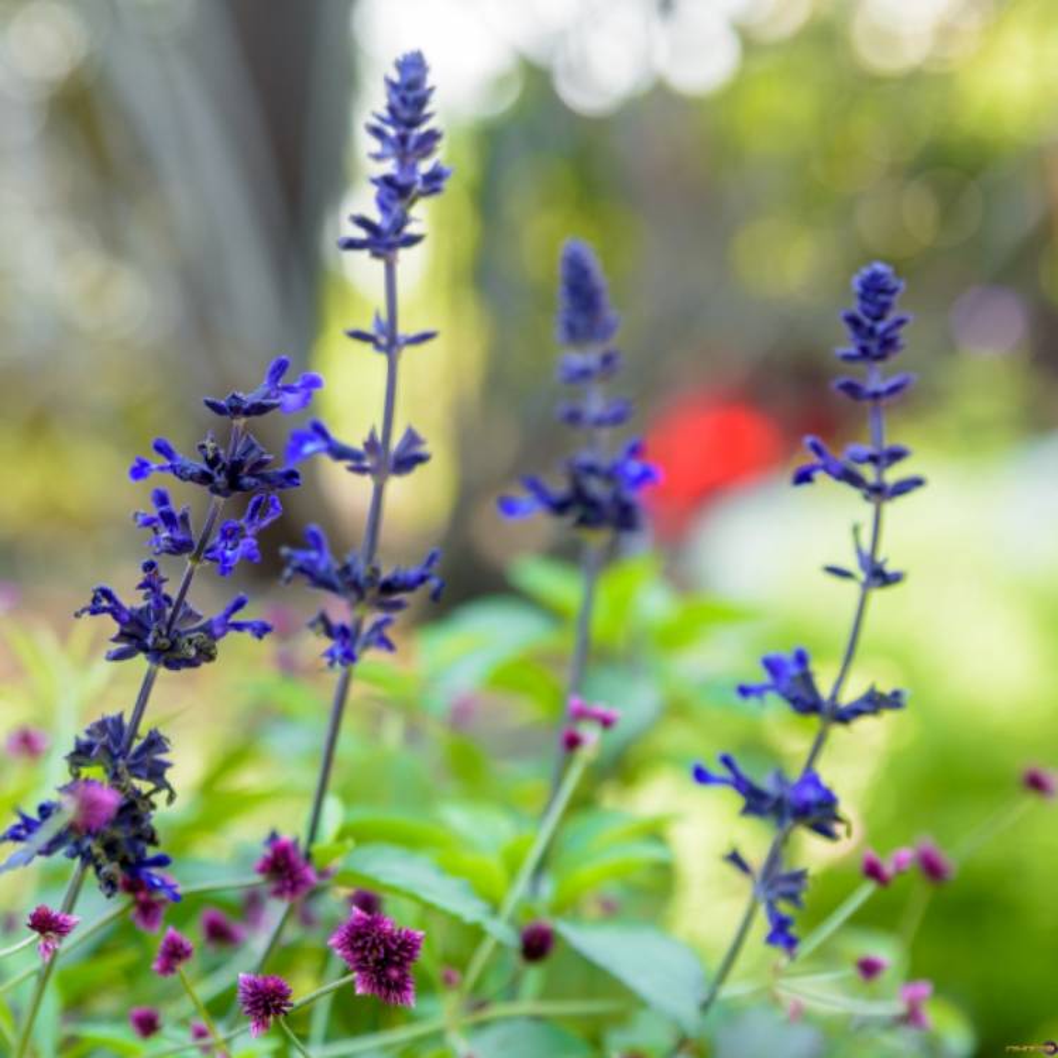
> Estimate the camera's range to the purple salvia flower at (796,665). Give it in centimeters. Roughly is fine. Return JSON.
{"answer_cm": 65}
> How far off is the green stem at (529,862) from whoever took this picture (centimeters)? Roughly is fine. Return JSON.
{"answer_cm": 67}
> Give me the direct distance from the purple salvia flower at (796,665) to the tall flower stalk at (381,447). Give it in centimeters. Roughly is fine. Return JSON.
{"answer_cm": 16}
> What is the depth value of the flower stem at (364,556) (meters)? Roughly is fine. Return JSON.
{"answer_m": 0.63}
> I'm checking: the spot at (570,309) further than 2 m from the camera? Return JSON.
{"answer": false}
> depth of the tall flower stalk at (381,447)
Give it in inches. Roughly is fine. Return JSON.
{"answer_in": 25}
